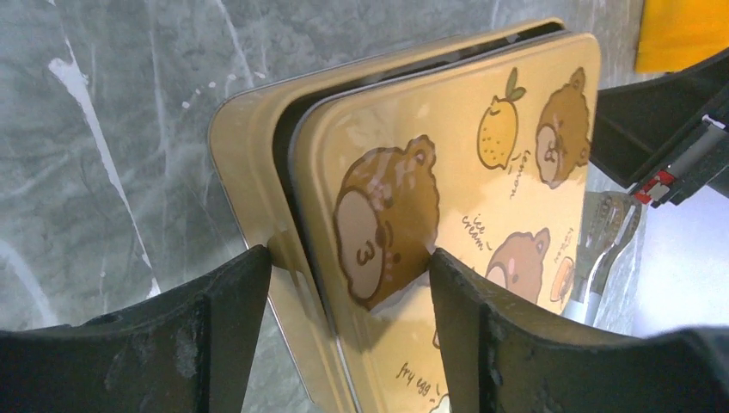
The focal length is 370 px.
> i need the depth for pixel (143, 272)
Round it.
15 centimeters.
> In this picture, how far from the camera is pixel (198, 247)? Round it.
16 centimeters.
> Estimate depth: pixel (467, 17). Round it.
23 centimeters.
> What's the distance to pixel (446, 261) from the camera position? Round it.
12 centimeters.
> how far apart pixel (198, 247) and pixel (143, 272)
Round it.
2 centimeters.
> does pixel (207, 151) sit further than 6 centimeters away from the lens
Yes.
